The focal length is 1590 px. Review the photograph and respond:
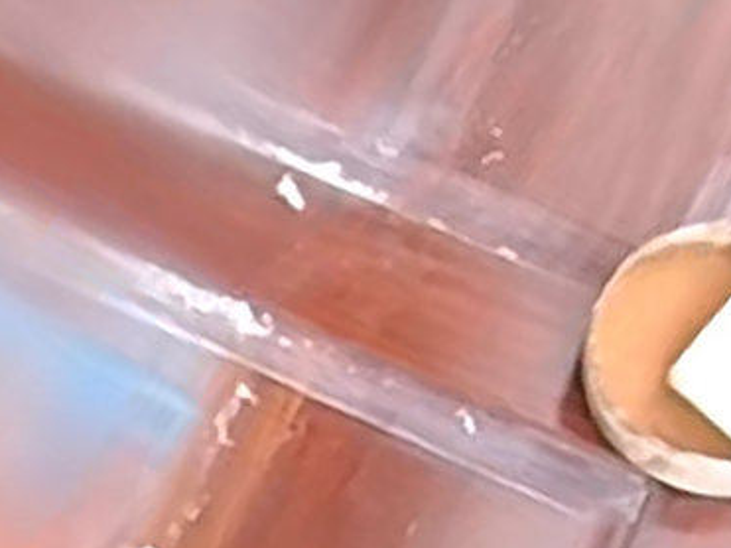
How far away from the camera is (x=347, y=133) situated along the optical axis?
0.629 metres

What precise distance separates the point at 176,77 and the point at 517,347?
17.4cm

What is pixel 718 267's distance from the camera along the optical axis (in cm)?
57.6

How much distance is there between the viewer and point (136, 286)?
591 millimetres

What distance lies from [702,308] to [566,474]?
7.6 centimetres

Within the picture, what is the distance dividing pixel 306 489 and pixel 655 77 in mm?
224

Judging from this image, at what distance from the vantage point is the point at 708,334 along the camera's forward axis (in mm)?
569

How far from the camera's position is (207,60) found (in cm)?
64.1

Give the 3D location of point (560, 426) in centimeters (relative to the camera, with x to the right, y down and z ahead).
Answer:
(7.0, 5.5, 57.8)

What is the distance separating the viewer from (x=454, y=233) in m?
0.611

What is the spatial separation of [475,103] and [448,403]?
0.422 ft

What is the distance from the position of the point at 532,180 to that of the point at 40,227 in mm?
190

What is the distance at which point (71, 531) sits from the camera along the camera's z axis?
1.768 feet

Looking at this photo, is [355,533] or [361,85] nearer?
[355,533]

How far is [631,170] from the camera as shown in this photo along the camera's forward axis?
62.4 centimetres

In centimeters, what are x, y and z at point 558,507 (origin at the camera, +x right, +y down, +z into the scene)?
(6.8, 8.2, 56.1)

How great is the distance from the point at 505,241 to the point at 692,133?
90 millimetres

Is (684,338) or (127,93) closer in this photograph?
(684,338)

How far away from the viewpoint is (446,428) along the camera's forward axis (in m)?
0.573

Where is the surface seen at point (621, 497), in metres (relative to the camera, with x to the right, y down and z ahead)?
(0.090, 0.079, 0.565)
